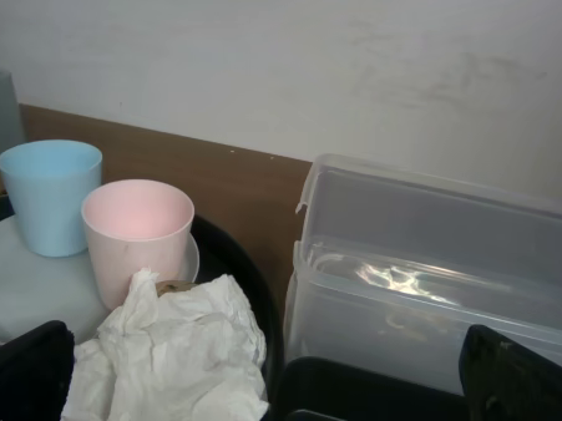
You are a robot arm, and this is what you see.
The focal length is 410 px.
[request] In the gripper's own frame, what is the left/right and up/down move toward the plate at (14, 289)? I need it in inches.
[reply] 7.8 left; 5.0 down
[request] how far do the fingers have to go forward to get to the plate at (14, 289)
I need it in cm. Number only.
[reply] 18.4
